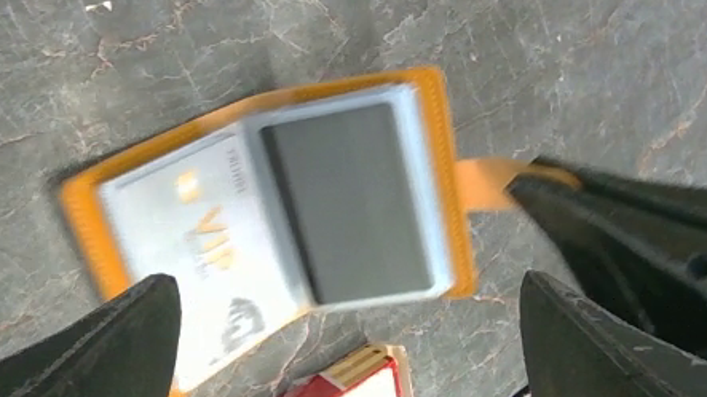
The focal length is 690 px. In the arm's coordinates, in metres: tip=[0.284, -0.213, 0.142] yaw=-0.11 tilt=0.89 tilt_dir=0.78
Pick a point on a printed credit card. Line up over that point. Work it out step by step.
Printed credit card: pixel (187, 217)
Where the gripper would land: (132, 189)
Offset right in the picture: about 0.020 m
Offset up in the picture: about -0.014 m
Picture right, in the arm's axes = (cos(yaw), sin(yaw)) = (cos(-0.11), sin(-0.11)) = (0.994, -0.110)
Picture up, in the arm's axes = (-sin(yaw), cos(yaw)) = (0.110, 0.994)
Move = offset right * picture right + offset up * picture up = 0.020 * (0.994, -0.110) + (-0.014) * (0.110, 0.994) = (0.018, -0.016) m
Target = tip + move = (0.284, -0.213) + (0.018, -0.016) = (0.302, -0.229) m
Length of the move = sqrt(0.018^2 + (-0.016)^2) = 0.024 m
Already lined up (within 0.02 m)? 0.024 >= 0.02, so no
